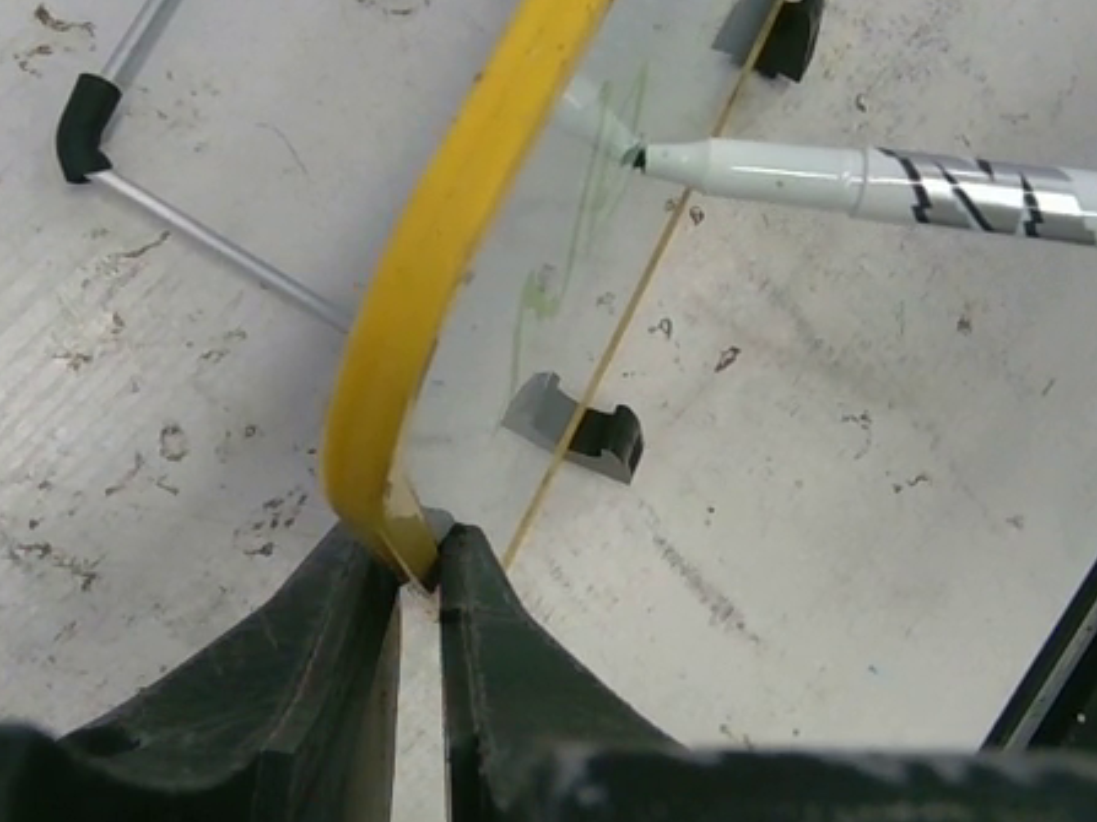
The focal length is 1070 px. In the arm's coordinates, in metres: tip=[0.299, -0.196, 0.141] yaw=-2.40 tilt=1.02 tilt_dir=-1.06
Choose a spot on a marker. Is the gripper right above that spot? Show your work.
Marker: pixel (894, 187)
Going straight down, the gripper lands at: (254, 531)
Gap right in the image ≈ 0.059 m
Gap up in the image ≈ 0.050 m
Image right, in the arm's axes = (cos(yaw), sin(yaw)) = (cos(-2.40), sin(-2.40)) = (-0.737, -0.675)
Image up, in the arm's axes = (-sin(yaw), cos(yaw)) = (0.675, -0.737)
Move = gap right · image right + gap up · image up = 0.059 · (-0.737, -0.675) + 0.050 · (0.675, -0.737) = (-0.010, -0.077) m
Goal = tip + move = (0.299, -0.196) + (-0.010, -0.077) = (0.289, -0.273) m
Length of the move = √((-0.010)² + (-0.077)²) = 0.078 m
Lined up (within 0.02 m)? 0.078 ≥ 0.02, so no
